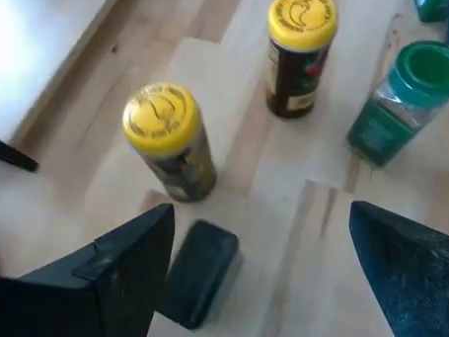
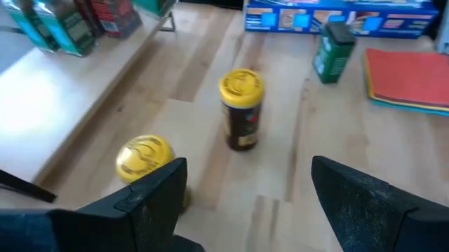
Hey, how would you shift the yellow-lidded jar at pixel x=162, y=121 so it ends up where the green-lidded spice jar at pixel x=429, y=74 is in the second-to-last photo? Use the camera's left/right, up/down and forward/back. 6.4 inches right, 1.1 inches up, 0.1 inches forward
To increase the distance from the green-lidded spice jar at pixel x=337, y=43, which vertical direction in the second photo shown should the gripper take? Down
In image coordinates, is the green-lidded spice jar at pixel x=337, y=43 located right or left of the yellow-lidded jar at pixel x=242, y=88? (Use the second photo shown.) Right
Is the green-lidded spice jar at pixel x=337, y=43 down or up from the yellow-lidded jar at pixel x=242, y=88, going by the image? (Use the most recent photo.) Up
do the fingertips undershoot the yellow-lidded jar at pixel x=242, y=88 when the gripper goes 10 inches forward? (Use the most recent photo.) Nope
